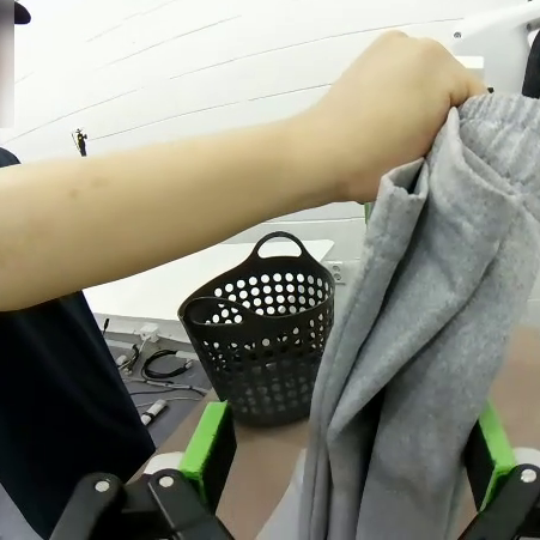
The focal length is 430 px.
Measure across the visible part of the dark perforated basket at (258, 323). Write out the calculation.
Actual span: about 23.1 cm
Edge pixels: (212, 384), (333, 289)
Apparent span = sqrt((333 - 212)^2 + (384 - 289)^2) = 154 px
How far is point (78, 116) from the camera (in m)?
2.197
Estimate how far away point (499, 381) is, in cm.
62.6
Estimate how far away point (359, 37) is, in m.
1.540
